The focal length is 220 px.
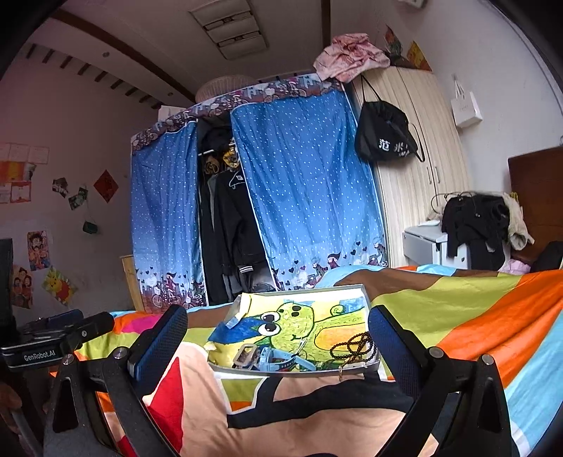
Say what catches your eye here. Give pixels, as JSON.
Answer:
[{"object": "bead bracelet", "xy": [355, 346]}]

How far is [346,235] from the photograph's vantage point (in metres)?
1.044

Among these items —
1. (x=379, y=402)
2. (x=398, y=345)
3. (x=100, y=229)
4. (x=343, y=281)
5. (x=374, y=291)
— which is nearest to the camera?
(x=398, y=345)

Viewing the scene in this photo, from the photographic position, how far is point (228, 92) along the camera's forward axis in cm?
110.9

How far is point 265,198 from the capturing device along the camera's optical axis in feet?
3.746

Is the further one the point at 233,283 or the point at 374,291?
the point at 233,283

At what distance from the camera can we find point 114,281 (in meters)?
2.007

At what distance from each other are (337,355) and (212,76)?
372.4cm

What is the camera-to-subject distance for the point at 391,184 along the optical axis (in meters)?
1.042

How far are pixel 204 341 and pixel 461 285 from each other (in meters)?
0.671

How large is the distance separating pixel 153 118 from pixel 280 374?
4.145 metres

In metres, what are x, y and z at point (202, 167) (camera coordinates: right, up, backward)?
(-0.471, 0.486, -1.236)

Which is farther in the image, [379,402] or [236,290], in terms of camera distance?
[236,290]

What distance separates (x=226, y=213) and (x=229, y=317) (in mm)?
793

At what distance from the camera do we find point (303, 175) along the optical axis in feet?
3.633

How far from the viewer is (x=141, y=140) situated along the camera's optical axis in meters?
1.232

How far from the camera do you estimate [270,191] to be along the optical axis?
1.145m

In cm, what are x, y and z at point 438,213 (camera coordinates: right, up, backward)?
(85.4, 16.4, -91.1)
